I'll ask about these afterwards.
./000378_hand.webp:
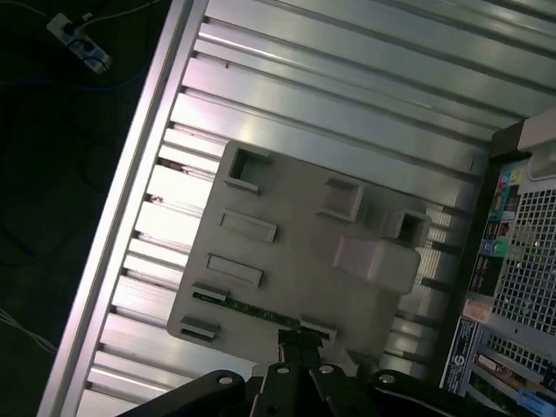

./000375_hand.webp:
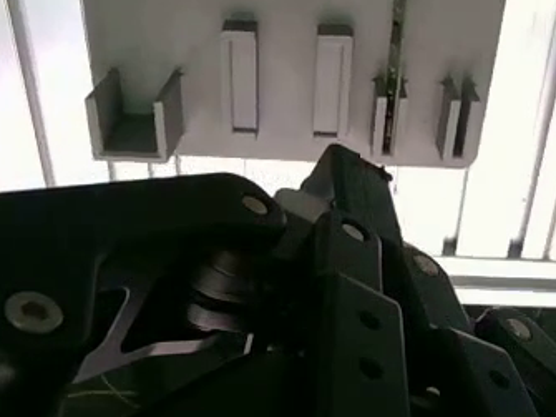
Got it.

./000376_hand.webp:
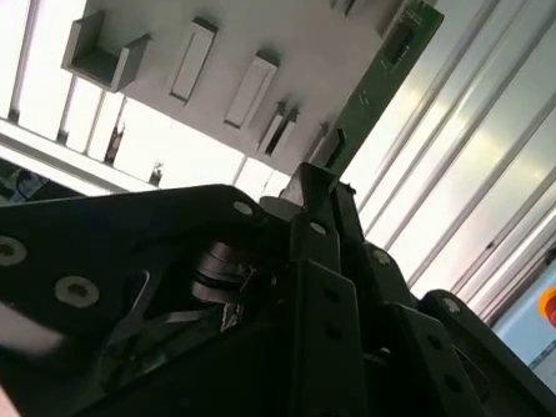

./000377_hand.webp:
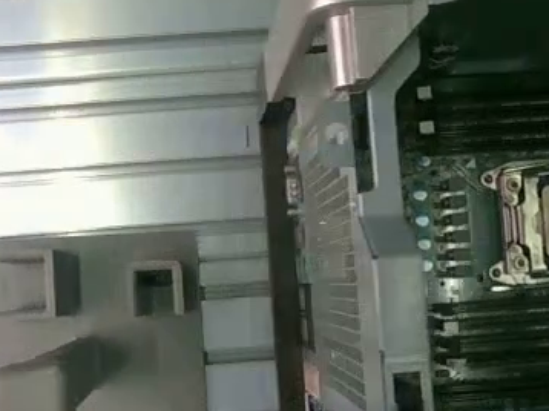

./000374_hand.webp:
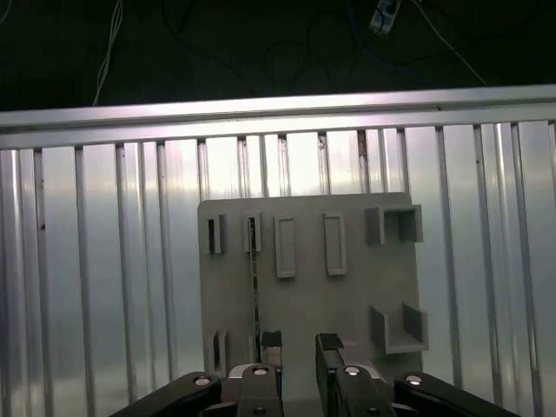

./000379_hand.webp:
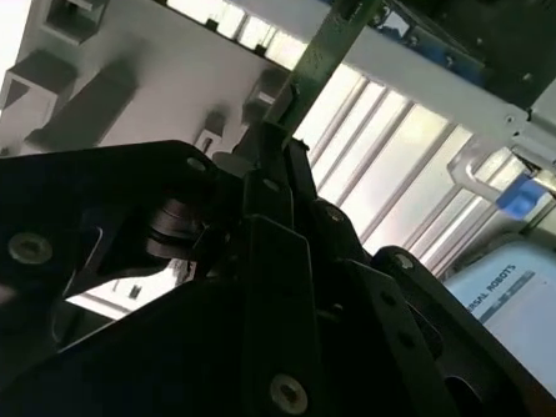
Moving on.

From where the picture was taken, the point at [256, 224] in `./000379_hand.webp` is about 10 cm away.
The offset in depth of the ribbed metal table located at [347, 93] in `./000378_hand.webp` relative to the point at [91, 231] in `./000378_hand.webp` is -76 cm.
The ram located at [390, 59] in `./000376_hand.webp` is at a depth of 16 cm.
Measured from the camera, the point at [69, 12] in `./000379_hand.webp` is 32 cm away.
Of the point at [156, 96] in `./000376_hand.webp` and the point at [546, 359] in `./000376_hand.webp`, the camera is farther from the point at [546, 359] in `./000376_hand.webp`.
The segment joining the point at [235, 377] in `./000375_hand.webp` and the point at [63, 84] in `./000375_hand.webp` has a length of 31 cm.
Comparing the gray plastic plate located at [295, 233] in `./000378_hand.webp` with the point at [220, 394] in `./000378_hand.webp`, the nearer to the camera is the point at [220, 394] in `./000378_hand.webp`.
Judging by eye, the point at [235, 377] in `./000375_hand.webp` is 8 cm from the camera.
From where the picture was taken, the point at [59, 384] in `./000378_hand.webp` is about 34 cm away.
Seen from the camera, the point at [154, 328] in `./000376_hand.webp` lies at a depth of 10 cm.
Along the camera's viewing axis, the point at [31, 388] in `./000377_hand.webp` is 21 cm out.
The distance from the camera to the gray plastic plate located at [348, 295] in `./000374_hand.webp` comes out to 33 cm.
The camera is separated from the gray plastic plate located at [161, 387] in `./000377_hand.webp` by 35 cm.
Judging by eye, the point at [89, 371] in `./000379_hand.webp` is 6 cm from the camera.
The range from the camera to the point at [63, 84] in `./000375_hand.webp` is 36 cm.
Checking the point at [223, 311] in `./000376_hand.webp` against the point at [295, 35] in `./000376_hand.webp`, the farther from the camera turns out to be the point at [295, 35] in `./000376_hand.webp`.
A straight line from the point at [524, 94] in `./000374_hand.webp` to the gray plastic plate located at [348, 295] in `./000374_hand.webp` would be 27 cm long.
